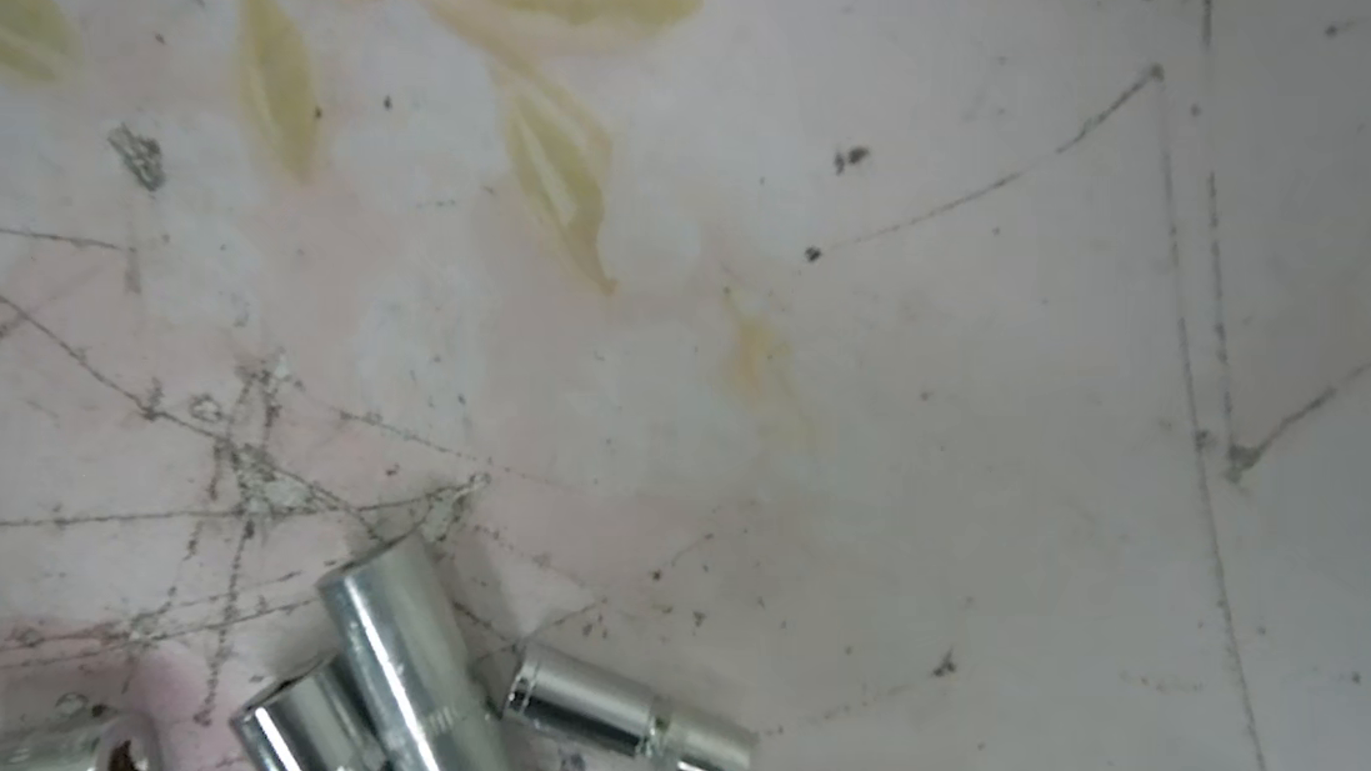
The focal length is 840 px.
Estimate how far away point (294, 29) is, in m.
0.12
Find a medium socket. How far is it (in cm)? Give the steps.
Location: (435, 722)
Opposite edges: (381, 743), (486, 697)
Size in pixels = √((486 − 381)² + (743 − 697)²) = 115 px
Actual size ≈ 1.6 cm
Distance from the camera = focal length × actual size / size in pixels = 840 × 1.6 / 115 = 11.7 cm
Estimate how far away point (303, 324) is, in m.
0.13
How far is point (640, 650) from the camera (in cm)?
13.2
